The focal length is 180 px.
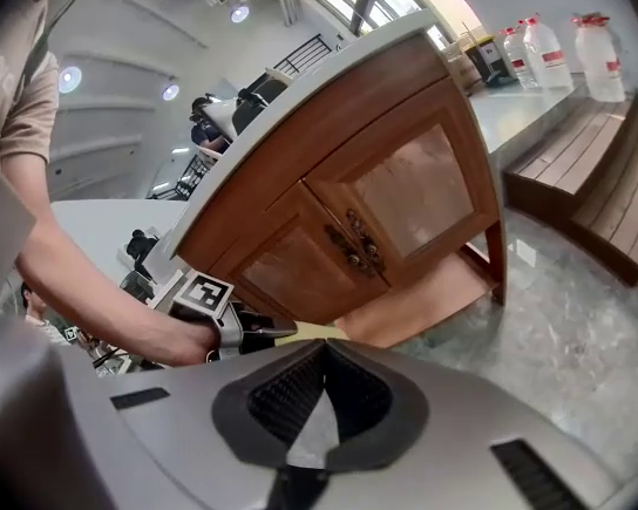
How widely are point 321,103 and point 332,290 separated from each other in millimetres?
316

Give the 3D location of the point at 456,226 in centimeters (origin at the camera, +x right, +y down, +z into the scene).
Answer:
(25.6, -5.3, 27.6)

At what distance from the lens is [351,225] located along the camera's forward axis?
28.0 cm

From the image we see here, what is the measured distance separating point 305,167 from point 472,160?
271mm

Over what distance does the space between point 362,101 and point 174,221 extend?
5.007 meters

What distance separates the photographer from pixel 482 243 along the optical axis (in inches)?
23.70

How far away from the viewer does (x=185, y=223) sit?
263mm

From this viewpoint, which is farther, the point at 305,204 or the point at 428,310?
the point at 428,310

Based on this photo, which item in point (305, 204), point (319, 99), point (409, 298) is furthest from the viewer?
point (409, 298)

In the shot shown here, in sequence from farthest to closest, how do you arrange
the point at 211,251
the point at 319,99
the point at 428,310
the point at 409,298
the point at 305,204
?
the point at 409,298, the point at 428,310, the point at 211,251, the point at 305,204, the point at 319,99

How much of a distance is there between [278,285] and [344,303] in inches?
5.65

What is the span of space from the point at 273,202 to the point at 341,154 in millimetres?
121

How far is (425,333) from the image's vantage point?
56.7 centimetres

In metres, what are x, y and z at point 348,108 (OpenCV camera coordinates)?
(0.037, -0.191, 0.189)

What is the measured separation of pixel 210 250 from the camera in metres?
0.301

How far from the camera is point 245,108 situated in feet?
2.172

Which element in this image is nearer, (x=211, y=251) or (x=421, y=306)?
(x=211, y=251)

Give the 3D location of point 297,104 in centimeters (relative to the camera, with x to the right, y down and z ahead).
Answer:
(-2.8, -18.6, 18.0)

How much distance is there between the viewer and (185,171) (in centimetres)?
522.9

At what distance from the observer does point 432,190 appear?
248 mm

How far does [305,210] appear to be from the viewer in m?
0.266

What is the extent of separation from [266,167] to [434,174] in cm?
25.5
